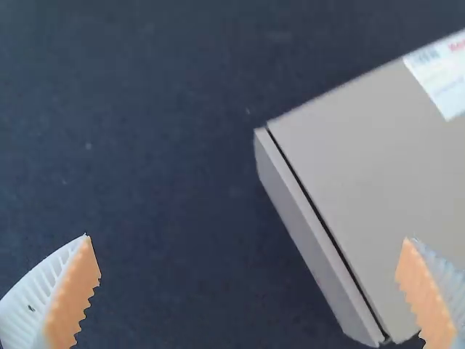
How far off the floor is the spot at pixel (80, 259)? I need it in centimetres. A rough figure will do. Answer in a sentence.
Relative to the floor, the height of the spot at pixel (80, 259) is 17 cm.
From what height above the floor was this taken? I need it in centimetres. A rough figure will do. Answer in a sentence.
The camera is 28 cm above the floor.
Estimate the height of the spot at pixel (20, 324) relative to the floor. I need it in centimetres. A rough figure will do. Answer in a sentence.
Relative to the floor, the height of the spot at pixel (20, 324) is 20 cm.
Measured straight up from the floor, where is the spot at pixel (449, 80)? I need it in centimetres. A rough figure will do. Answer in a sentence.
The spot at pixel (449, 80) is 10 cm above the floor.
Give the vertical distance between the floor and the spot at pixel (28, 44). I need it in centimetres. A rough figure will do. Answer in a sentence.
Relative to the floor, the height of the spot at pixel (28, 44) is 0 cm.
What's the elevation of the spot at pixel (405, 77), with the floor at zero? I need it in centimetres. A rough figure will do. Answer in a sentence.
The spot at pixel (405, 77) is 10 cm above the floor.
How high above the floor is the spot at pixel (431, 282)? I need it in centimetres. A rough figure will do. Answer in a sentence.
Relative to the floor, the height of the spot at pixel (431, 282) is 18 cm.
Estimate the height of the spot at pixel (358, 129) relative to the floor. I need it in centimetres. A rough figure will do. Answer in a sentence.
Relative to the floor, the height of the spot at pixel (358, 129) is 10 cm.
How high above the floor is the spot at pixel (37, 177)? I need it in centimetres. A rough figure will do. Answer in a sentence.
Relative to the floor, the height of the spot at pixel (37, 177) is 0 cm.
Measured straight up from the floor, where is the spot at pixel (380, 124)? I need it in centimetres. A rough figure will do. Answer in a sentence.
Relative to the floor, the height of the spot at pixel (380, 124) is 10 cm.
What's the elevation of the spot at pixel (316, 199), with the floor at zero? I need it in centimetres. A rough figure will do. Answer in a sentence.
The spot at pixel (316, 199) is 10 cm above the floor.
